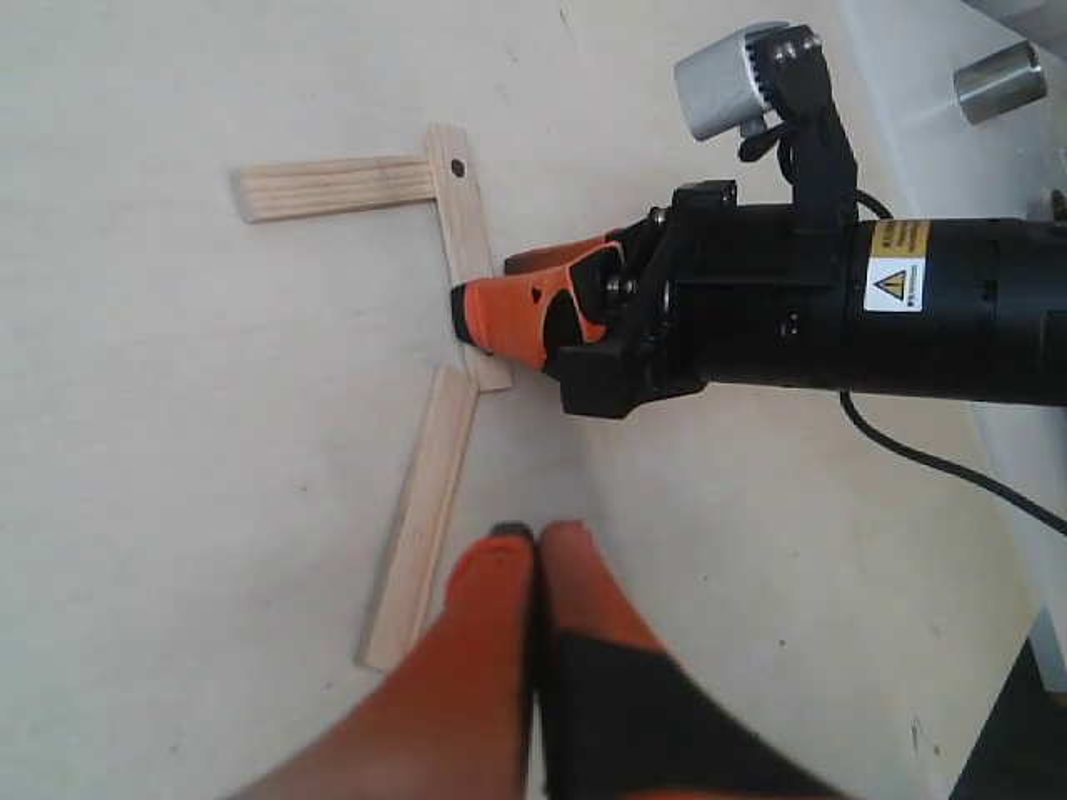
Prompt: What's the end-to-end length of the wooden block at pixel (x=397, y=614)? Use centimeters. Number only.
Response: 10.7

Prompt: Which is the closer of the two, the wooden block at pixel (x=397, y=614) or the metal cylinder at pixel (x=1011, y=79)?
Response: wooden block

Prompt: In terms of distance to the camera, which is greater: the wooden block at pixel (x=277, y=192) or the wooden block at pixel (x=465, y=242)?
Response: wooden block at pixel (x=465, y=242)

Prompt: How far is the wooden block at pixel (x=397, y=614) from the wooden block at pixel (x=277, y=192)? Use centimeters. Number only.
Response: 14.4

